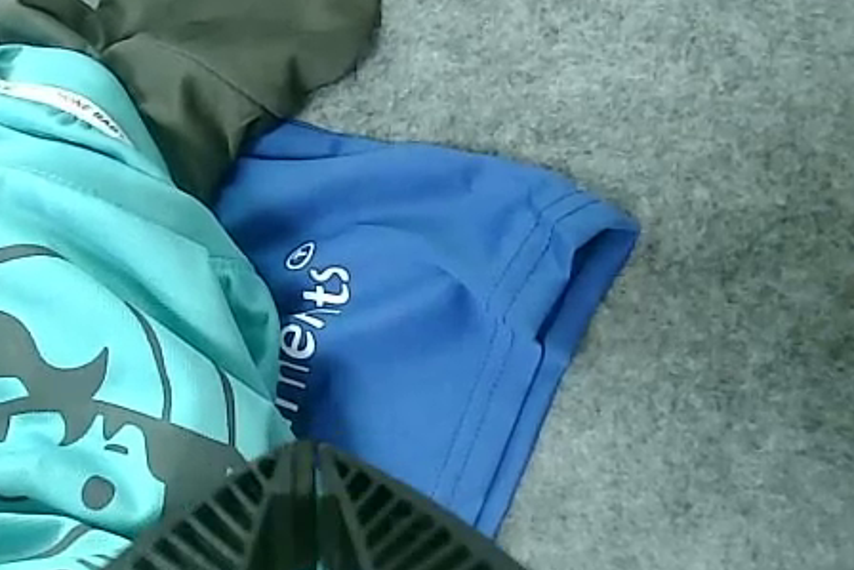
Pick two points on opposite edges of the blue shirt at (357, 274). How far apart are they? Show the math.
Physical size ≈ 13.6 cm
Edges: (218, 207), (563, 373)
Apparent size = √((563 - 218)² + (373 - 207)²) = 383 px
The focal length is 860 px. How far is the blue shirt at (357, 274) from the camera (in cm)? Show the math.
Distance = focal length · physical size / apparent size = 860 · 13.6 / 383 = 30.5 cm
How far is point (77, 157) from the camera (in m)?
0.271
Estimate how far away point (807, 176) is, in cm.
27.9
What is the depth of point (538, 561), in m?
0.279
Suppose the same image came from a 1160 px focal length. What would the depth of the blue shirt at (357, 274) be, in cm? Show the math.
Distance = focal length · physical size / apparent size = 1160 · 13.6 / 383 = 41.2 cm
